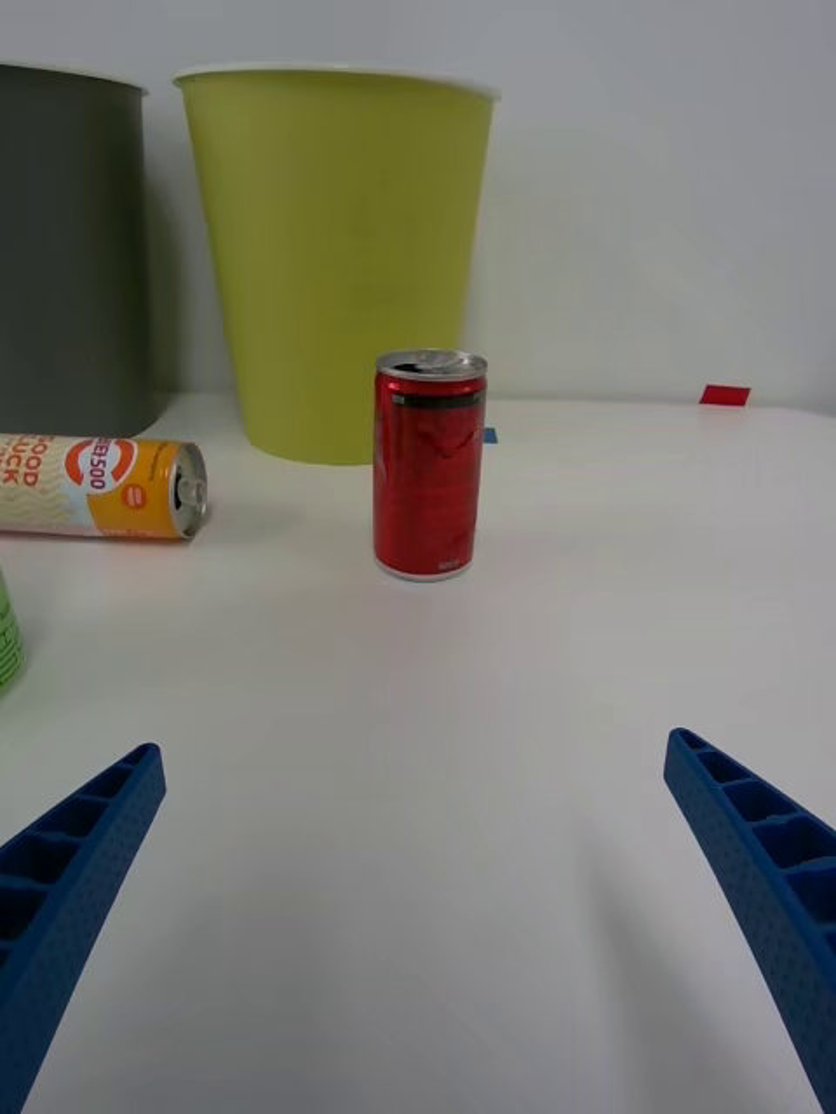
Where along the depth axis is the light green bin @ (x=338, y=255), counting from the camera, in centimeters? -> 41
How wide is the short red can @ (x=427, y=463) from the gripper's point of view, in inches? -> 2
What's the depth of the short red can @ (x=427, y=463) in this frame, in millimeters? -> 312
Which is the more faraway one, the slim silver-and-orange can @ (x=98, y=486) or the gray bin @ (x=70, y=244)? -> gray bin
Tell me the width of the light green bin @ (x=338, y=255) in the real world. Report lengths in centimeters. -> 17
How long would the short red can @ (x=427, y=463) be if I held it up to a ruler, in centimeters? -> 11
